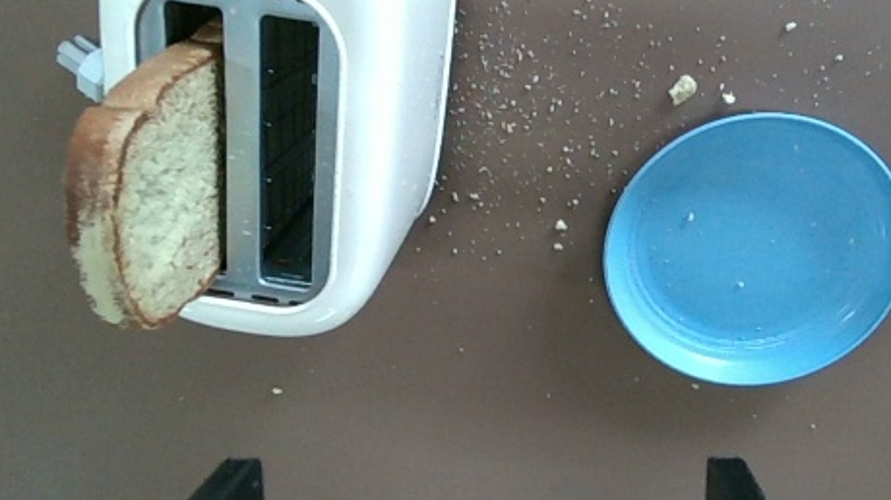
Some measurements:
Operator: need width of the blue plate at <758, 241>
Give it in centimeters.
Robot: 19.5 centimeters
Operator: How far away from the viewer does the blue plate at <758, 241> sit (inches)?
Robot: 19.9 inches
